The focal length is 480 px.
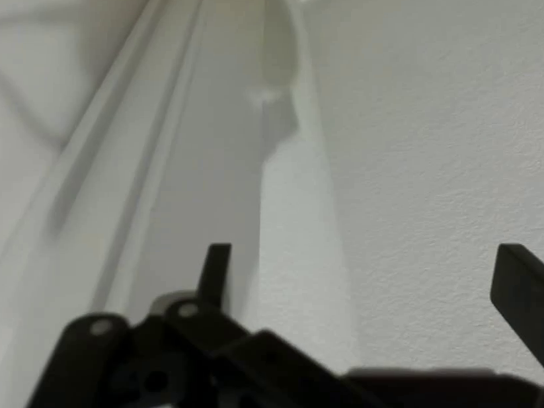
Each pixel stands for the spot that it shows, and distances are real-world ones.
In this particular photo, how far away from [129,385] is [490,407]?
0.075 m

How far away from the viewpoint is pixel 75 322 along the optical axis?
10.8 cm

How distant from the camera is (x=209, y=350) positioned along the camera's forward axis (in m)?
0.098

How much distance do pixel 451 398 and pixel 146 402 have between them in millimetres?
68

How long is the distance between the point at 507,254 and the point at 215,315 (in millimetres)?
96

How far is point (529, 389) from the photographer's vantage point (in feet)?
0.302

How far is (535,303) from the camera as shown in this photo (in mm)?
136

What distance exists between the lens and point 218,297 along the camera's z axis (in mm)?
126

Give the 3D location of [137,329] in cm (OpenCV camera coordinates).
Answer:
(-3.2, 3.0, 11.5)

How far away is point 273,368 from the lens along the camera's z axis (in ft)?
0.287

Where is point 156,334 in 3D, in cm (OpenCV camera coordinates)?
(-2.7, 3.1, 11.3)

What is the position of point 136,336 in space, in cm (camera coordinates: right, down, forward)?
(-3.2, 3.1, 11.2)

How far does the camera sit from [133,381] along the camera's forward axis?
11.0 centimetres

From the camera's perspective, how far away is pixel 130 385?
0.110m

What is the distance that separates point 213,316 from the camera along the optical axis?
11.3cm

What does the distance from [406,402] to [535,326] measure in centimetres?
6.9
